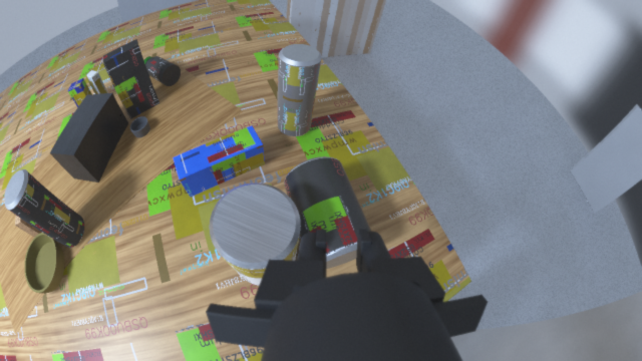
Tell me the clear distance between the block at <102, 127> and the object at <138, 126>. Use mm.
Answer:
25
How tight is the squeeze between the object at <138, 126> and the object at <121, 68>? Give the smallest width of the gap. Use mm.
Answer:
31
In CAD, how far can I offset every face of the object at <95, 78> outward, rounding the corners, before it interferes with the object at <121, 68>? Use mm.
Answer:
86
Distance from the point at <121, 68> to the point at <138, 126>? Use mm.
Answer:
106
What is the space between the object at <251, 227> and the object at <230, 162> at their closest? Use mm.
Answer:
77
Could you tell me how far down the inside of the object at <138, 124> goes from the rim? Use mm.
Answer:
13
